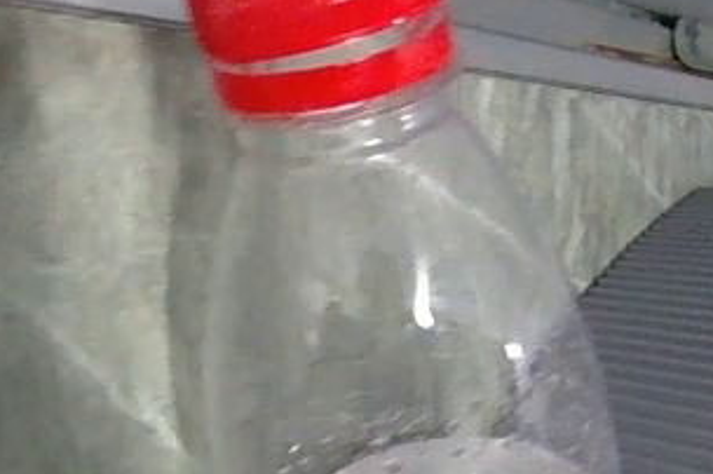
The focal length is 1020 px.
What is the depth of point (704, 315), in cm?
25.8
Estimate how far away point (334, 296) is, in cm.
13.6
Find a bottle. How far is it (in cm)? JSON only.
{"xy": [402, 400], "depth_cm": 14.1}
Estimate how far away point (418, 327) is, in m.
0.14
